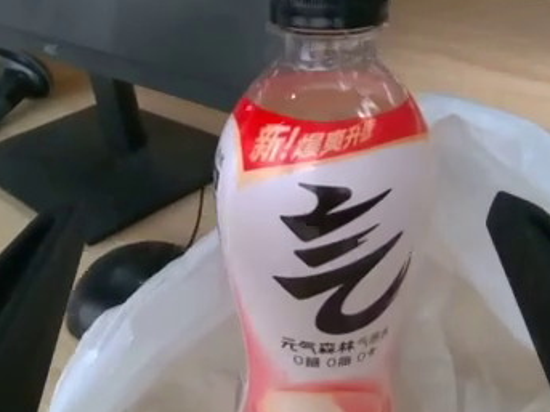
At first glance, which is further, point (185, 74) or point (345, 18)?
point (185, 74)

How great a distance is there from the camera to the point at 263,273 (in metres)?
0.146

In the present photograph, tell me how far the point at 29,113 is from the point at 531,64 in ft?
1.780

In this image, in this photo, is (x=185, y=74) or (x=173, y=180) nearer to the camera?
(x=185, y=74)

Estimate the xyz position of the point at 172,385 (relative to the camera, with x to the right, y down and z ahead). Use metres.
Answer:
(-0.044, 0.078, 0.220)

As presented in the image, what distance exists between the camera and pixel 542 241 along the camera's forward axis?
3.97 inches

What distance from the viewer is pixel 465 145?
0.681 ft

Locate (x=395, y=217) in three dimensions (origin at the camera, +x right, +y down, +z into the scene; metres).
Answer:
(0.031, 0.003, 0.137)

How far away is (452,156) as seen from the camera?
0.690 ft

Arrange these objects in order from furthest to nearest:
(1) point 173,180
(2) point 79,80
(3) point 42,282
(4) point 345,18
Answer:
1. (2) point 79,80
2. (1) point 173,180
3. (4) point 345,18
4. (3) point 42,282

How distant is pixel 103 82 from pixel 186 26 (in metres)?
0.172

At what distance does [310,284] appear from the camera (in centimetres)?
14.1

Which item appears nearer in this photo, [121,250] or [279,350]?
[279,350]

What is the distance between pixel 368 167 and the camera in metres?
0.129

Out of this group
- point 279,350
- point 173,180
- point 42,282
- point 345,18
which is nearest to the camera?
point 42,282

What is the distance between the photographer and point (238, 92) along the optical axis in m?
0.322

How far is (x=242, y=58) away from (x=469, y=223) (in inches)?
6.66

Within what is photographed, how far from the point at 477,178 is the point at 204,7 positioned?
203 millimetres

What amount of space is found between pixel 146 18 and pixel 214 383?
25.1 cm

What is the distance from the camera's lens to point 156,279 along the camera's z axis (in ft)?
0.674

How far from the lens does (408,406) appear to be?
0.851 feet

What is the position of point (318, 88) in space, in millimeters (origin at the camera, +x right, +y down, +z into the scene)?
(11, -29, 132)

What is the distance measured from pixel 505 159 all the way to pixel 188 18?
221 mm
